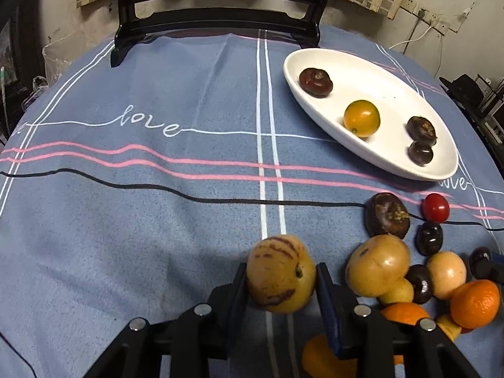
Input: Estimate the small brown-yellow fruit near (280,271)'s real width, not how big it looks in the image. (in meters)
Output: 0.035 m
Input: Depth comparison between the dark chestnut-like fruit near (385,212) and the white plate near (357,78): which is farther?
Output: The white plate
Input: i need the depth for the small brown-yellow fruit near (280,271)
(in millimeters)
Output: 99 mm
